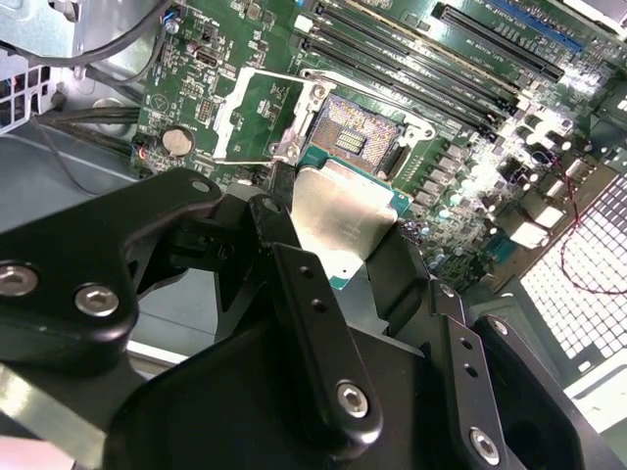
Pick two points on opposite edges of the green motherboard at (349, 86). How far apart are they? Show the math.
True span ≈ 29.1 cm
Edges: (178, 24), (583, 173)
Apparent span = √((583 - 178)² + (173 - 24)²) = 432 px
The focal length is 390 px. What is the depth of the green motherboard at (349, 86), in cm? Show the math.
Depth = focal length × true span / apparent span = 390 × 29.1 / 432 = 26.3 cm
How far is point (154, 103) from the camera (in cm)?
26.5
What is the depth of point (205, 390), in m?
0.06
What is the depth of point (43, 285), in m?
0.06
